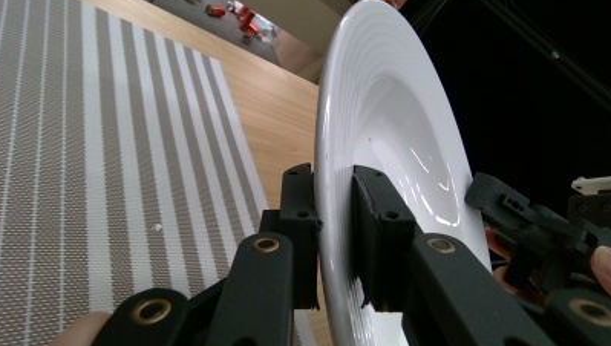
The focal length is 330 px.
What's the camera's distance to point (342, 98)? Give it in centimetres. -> 10.4 centimetres
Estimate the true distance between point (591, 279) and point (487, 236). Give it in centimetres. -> 6.6 centimetres
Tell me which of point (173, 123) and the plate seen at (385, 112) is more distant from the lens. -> point (173, 123)
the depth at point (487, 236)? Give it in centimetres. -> 26.5 centimetres
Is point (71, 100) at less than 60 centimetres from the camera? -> yes
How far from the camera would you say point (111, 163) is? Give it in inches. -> 9.0 inches
